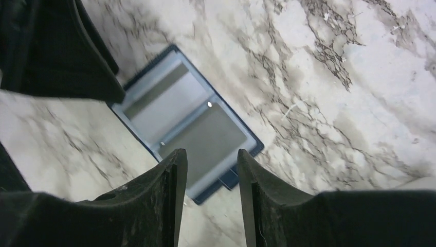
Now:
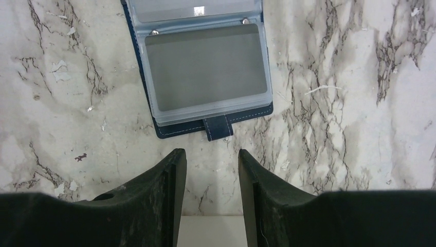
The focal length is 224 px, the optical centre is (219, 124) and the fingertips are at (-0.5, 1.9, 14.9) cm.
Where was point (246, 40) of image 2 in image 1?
[217, 114]
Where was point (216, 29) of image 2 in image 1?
[195, 120]
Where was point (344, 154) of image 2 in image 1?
[349, 142]
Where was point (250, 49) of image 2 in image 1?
[223, 118]
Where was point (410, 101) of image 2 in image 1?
[377, 70]
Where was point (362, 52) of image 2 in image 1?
[305, 66]
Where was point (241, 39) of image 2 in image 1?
[215, 115]
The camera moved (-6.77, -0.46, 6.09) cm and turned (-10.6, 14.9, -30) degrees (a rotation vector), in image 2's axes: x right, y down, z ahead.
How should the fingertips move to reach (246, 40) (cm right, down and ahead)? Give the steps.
Same point in image 1: (217, 114)
Lens distortion: small
With the camera's turn undone = (217, 114) rotated by (10.6, -14.9, 30) degrees = (176, 57)
Disparity in x = 176 − 246 = -70 px
Pixels from centre = 176 − 219 = -43 px
Depth = (focal length × move right − pixels from centre × move ahead) / disparity = (224 × (-6.77) − (-43) × 6.09) / (-70) = (-1516.48 − (-261.87)) / (-70) = -1254.61 / (-70) = 17.9 cm
Right of the camera = (x − centre x) × depth / focal length = (246 − 219) × 17.9 / 224 = 2.2 cm
Down from the camera = (y − centre y) × depth / focal length = (40 − 124) × 17.9 / 224 = -6.7 cm
From the fingertips = (right, down, depth) − fingertips = (2.2, -6.7, 17.9) − (-0.5, 1.9, 14.9) = (2.7, -8.6, 3.0) cm
Between the fingers? no
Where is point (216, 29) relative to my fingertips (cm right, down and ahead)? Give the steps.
Same point in image 1: (195, 120)
Lens distortion: small
With the camera's turn undone = (195, 120) rotated by (10.6, -14.9, 30) degrees = (151, 50)
Disparity in x = 151 − 216 = -65 px
Pixels from centre = 151 − 219 = -68 px
Depth = (focal length × move right − pixels from centre × move ahead) / disparity = (224 × (-6.77) − (-68) × 6.09) / (-65) = (-1516.48 − (-414.12)) / (-65) = -1102.36 / (-65) = 17.0 cm
Right of the camera = (x − centre x) × depth / focal length = (216 − 219) × 17.0 / 224 = -0.2 cm
Down from the camera = (y − centre y) × depth / focal length = (29 − 124) × 17.0 / 224 = -7.2 cm
From the fingertips = (right, down, depth) − fingertips = (-0.2, -7.2, 17.0) − (-0.5, 1.9, 14.9) = (0.3, -9.1, 2.1) cm
Between the fingers? no
